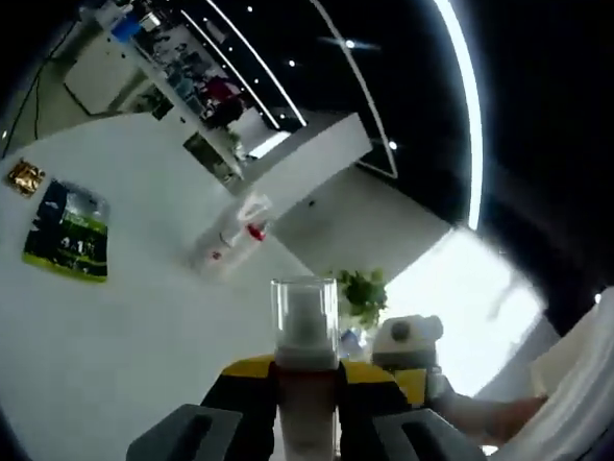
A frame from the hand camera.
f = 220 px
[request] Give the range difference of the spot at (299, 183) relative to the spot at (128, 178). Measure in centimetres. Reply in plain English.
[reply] 267 cm behind.
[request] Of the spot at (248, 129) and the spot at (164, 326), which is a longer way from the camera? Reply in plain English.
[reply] My answer is the spot at (248, 129).
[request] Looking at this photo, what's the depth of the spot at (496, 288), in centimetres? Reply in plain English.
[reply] About 186 cm.
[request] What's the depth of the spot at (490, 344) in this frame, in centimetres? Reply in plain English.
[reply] Roughly 155 cm.
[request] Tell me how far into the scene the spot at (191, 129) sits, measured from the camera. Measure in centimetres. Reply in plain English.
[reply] It's roughly 192 cm from the lens.
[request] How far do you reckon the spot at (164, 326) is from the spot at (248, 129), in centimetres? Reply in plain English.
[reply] Somewhere around 592 cm.
